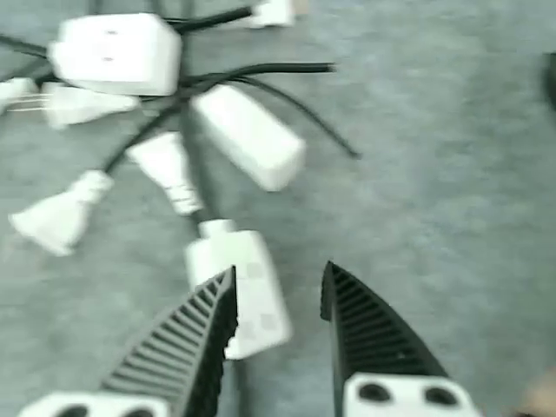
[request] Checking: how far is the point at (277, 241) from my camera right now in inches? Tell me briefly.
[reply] Roughly 6.9 inches.
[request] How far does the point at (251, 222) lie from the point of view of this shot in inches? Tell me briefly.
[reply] It's about 6.9 inches away.
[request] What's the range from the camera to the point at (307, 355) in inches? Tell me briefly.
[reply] 6.9 inches or so.
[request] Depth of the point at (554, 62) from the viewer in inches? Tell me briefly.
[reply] It's 7.7 inches away.
